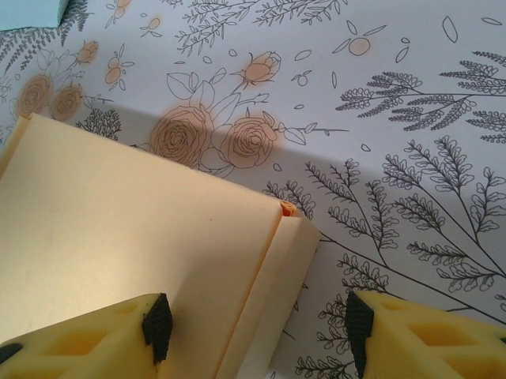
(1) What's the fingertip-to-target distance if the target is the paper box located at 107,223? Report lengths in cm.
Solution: approx. 6.3 centimeters
